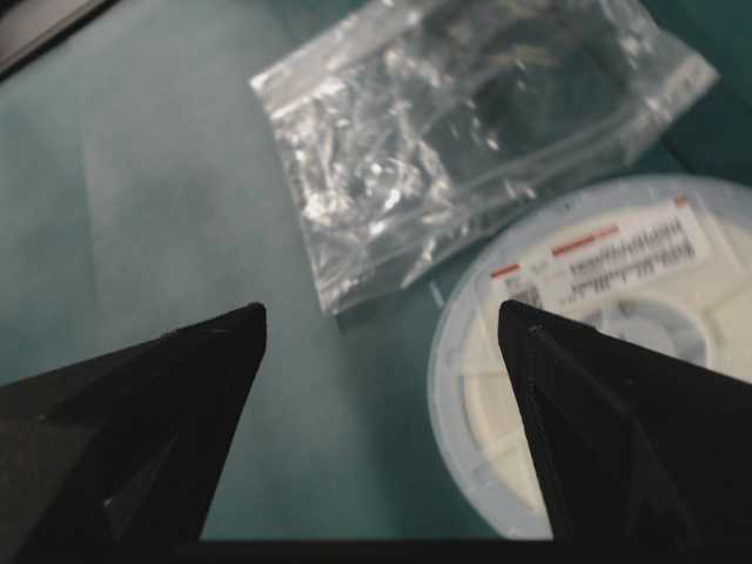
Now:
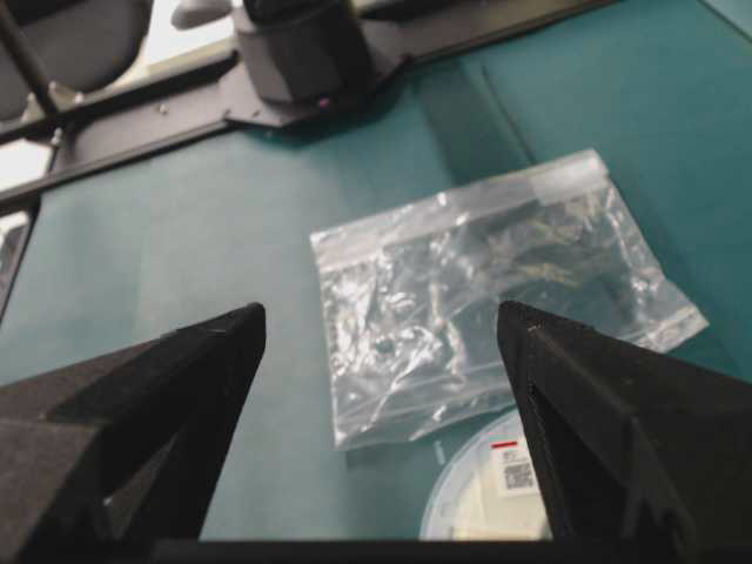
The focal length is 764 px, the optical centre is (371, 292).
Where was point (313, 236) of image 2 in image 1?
[254, 81]
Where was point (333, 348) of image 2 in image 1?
[300, 203]
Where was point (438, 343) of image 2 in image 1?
[414, 171]
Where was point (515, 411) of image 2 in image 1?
[509, 230]
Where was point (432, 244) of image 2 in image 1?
[387, 56]
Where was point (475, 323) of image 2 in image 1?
[451, 137]
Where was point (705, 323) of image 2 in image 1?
[716, 75]
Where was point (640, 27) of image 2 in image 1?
out of view
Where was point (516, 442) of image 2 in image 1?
[517, 265]
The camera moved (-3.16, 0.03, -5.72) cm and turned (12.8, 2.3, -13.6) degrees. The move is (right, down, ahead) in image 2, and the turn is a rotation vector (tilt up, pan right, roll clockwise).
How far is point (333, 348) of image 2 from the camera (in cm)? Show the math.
In image 1: (300, 203)
Lens distortion: small
With the camera's turn undone = (300, 203) rotated by (-12.8, -2.3, 13.6) degrees = (272, 355)
Shift in x = 272 - 333 = -61 px
Pixels from centre = 272 - 371 = -99 px
Depth = (focal length * move right - pixels from centre * move ahead) / shift = (764 * (-3.16) - (-99) * (-5.72)) / (-61) = (-2414.24 - 566.28) / (-61) = -2980.52 / (-61) = 48.9 cm
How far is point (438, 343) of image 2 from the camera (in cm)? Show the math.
In image 1: (414, 171)
Lens distortion: small
With the camera's turn undone = (414, 171) rotated by (-12.8, -2.3, 13.6) degrees = (390, 351)
Shift in x = 390 - 438 = -48 px
Pixels from centre = 390 - 371 = 19 px
Depth = (focal length * move right - pixels from centre * move ahead) / shift = (764 * (-3.16) - 19 * (-5.72)) / (-48) = (-2414.24 - (-108.68)) / (-48) = -2305.56 / (-48) = 48.0 cm
